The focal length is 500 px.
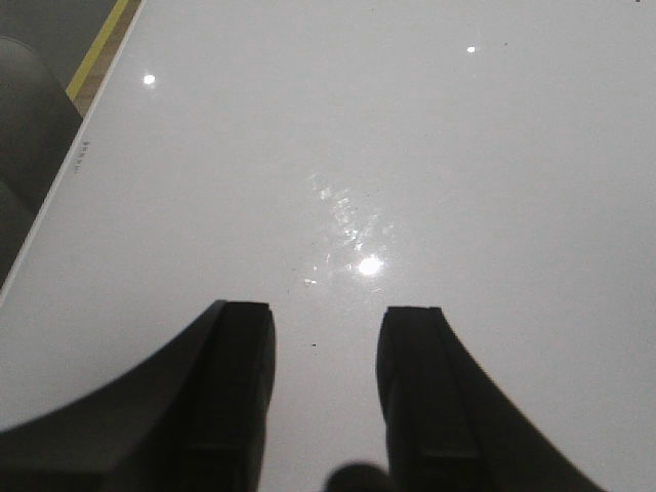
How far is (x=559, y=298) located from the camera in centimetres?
38.5

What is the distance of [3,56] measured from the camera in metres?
0.625

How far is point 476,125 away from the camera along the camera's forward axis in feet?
1.631

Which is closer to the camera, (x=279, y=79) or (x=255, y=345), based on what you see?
(x=255, y=345)

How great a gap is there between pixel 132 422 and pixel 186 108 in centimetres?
53.6

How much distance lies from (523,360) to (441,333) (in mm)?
291

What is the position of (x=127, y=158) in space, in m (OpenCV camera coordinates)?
(-0.211, -0.068, 0.529)

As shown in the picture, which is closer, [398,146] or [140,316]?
[140,316]

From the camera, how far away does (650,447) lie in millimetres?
321

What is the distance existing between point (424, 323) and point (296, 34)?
572 mm

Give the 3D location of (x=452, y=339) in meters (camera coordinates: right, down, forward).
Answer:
(0.025, 0.024, 0.103)

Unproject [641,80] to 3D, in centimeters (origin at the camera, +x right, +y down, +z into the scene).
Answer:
(31.1, -14.2, 50.5)

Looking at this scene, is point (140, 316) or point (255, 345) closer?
point (255, 345)

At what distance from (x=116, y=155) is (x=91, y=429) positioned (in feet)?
1.689

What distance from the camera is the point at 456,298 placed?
0.395m

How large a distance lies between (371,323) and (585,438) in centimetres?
15.9

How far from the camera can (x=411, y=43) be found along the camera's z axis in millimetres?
582

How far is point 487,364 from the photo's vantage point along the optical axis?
363 mm

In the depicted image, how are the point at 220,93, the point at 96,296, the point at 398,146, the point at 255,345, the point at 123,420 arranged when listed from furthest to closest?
1. the point at 220,93
2. the point at 398,146
3. the point at 96,296
4. the point at 255,345
5. the point at 123,420

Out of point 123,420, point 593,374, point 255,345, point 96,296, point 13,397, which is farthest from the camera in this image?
point 96,296

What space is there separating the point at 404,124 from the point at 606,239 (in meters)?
0.211

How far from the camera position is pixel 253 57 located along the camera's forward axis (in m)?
0.602

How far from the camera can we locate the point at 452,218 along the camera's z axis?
0.437 metres
